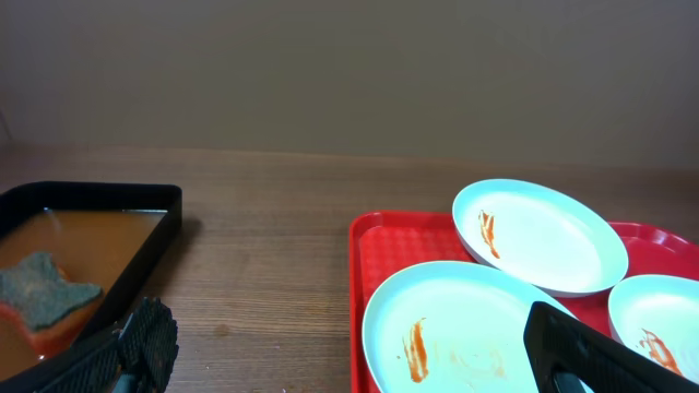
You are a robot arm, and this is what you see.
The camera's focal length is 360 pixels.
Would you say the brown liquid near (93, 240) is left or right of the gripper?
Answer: Aligning the TCP with the brown liquid near (93, 240) requires a shift to the left.
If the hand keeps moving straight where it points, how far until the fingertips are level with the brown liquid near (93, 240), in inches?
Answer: The along-axis distance from the fingertips to the brown liquid near (93, 240) works out to 9.6 in.
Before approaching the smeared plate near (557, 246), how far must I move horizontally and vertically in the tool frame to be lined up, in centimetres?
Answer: Aligning the claw with the smeared plate near (557, 246) in the end effector's frame takes 23.8 cm right and 15.5 cm down.
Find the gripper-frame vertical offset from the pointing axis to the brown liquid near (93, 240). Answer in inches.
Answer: The up/down offset of the brown liquid near (93, 240) from the tool axis, in the gripper's frame, is 5.2 in down.
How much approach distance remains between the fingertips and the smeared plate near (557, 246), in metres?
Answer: The forward offset of the smeared plate near (557, 246) from the gripper's fingertips along the approach axis is 0.268 m.
